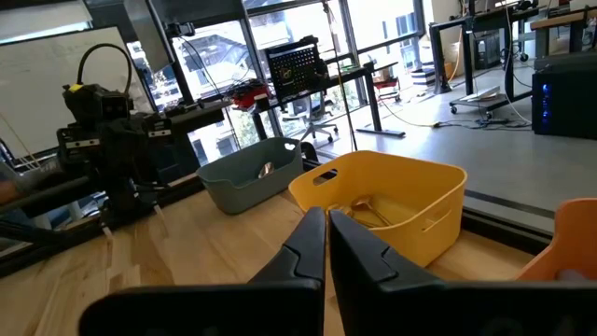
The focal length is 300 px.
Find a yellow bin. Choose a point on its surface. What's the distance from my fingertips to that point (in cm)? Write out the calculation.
Where the fingertips would meet: pixel (334, 219), depth ≈ 10.9 cm
Yellow bin: pixel (417, 186), depth ≈ 40.7 cm
Ahead = object depth - fingertip depth = 40.7 - 10.9 = 29.8 cm
Right of the fingertips ≈ 14.1 cm
Down from the fingertips ≈ 0.6 cm
Straight-line distance = sqrt(ahead^2 + right^2 + down^2) = sqrt(29.8^2 + 14.1^2 + 0.6^2) = 33.0 cm
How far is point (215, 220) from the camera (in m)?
0.572
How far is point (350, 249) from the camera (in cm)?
7.3
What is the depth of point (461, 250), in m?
0.331
